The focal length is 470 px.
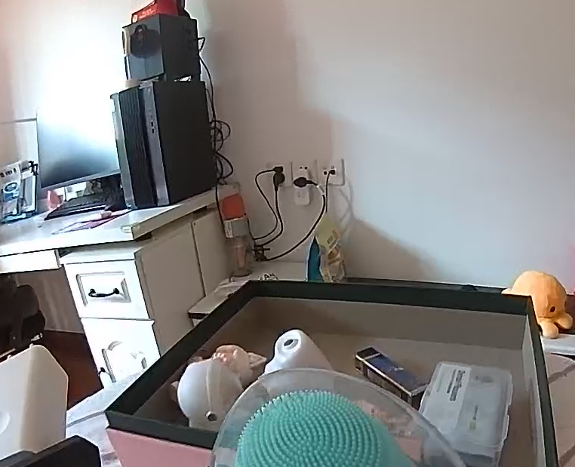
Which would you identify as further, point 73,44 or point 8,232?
point 73,44

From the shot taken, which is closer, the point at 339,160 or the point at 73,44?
the point at 339,160

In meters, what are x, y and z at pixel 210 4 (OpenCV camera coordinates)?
(-0.286, -0.831, 1.500)

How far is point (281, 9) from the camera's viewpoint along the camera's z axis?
4.643 feet

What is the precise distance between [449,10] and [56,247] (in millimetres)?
1318

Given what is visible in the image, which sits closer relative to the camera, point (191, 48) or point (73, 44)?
point (191, 48)

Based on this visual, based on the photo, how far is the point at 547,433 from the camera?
20.9 centimetres

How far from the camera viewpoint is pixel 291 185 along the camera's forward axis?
5.004 ft

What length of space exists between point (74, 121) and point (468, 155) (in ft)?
4.56

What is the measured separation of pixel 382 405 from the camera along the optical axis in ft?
0.35

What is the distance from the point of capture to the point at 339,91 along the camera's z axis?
4.628 feet

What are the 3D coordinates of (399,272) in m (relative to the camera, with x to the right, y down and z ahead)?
(0.360, 0.122, 1.473)

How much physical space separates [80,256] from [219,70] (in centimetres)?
76.9

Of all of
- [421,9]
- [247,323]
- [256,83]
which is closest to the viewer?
[247,323]

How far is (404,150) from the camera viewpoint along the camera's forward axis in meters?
1.38

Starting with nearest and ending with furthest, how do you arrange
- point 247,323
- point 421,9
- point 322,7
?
point 247,323 < point 421,9 < point 322,7

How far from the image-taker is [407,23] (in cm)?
128.3

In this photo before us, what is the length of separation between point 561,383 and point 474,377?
0.10m

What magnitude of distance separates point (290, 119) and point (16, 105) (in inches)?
57.37

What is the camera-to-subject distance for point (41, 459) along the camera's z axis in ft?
0.36

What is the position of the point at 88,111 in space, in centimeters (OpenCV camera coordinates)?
(-73.5, -49.3, 159.7)

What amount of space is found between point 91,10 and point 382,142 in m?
1.34

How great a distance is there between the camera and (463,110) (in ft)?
4.20
